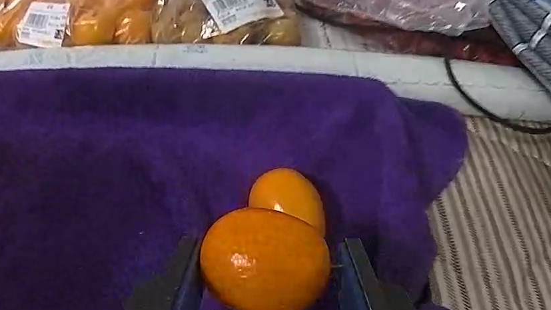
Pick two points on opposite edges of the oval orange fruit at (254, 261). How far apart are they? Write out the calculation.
True size ≈ 3.5 cm
Opposite edges: (200, 252), (328, 275)
Size in pixels = sqrt((328 - 200)^2 + (275 - 252)^2) = 130 px
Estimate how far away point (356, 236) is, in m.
0.188
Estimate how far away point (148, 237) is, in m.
0.191
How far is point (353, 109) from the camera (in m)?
0.216
